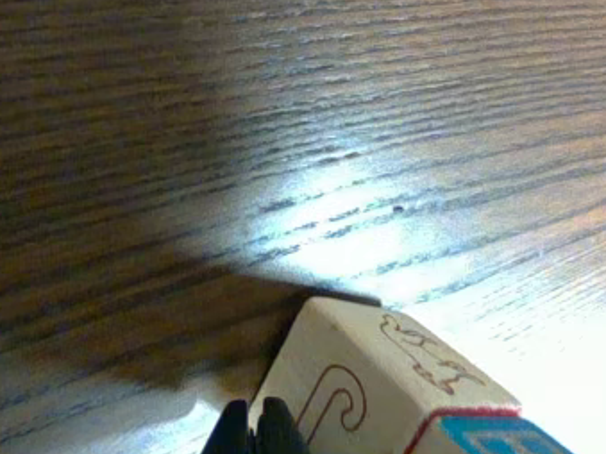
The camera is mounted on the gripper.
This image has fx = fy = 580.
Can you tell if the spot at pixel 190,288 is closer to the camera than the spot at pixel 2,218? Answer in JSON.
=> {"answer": false}
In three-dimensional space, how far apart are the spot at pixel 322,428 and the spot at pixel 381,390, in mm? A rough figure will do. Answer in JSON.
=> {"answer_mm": 13}
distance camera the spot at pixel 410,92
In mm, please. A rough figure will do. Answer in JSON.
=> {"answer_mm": 107}
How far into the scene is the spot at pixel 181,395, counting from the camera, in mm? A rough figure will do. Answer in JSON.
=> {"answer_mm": 97}
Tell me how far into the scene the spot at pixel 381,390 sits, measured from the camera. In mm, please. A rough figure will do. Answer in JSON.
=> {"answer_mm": 88}
